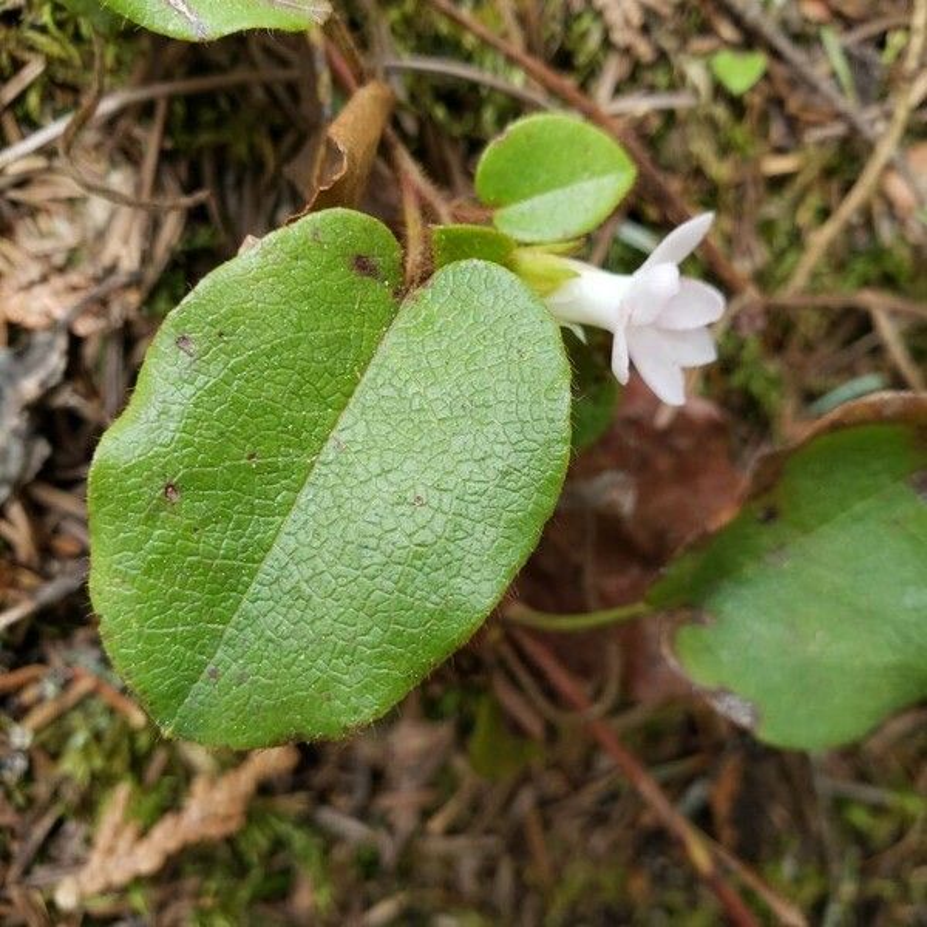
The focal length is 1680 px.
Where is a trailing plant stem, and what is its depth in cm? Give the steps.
Pixel: (575, 618)
Endpoints: (505, 618), (652, 612)
Apparent size = sqrt((652 - 505)^2 + (618 - 612)^2) = 147 px
Real size ≈ 1.6 cm
Distance = focal length * real size / apparent size = 1680 * 1.6 / 147 = 18.3 cm
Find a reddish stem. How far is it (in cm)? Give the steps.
Pixel: (637, 779)
Endpoints: (522, 631), (754, 924)
Apparent size = sqrt((754 - 522)^2 + (924 - 631)^2) = 374 px
Real size ≈ 4.1 cm
Distance = focal length * real size / apparent size = 1680 * 4.1 / 374 = 18.4 cm
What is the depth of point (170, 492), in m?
0.139
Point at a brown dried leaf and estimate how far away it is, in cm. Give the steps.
Pixel: (172, 830)
Endpoints: (54, 895), (295, 753)
Apparent size = sqrt((295 - 54)^2 + (895 - 753)^2) = 280 px
Real size ≈ 2.7 cm
Distance = focal length * real size / apparent size = 1680 * 2.7 / 280 = 16.2 cm
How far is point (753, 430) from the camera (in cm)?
19.3
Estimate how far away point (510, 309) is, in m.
0.143
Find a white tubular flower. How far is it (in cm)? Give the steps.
Pixel: (648, 311)
Endpoints: (561, 260), (714, 343)
Apparent size = sqrt((714 - 561)^2 + (343 - 260)^2) = 174 px
Real size ≈ 1.6 cm
Distance = focal length * real size / apparent size = 1680 * 1.6 / 174 = 15.4 cm
